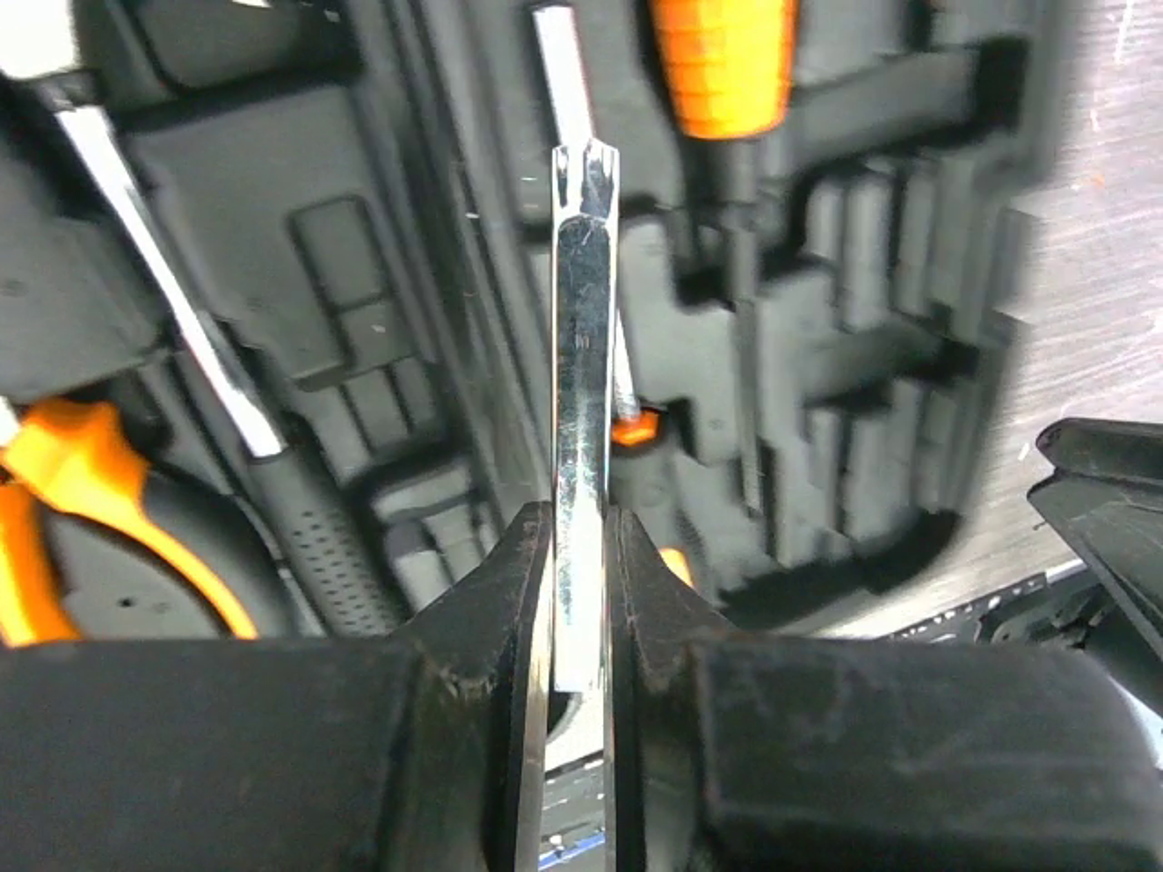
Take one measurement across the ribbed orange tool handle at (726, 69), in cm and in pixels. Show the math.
Actual size ≈ 2.8 cm
Endpoints: (665, 69), (789, 69)
Size in the image = 789 − 665 = 124 px
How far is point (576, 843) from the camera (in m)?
0.345
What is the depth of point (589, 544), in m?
0.135
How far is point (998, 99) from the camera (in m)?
0.183
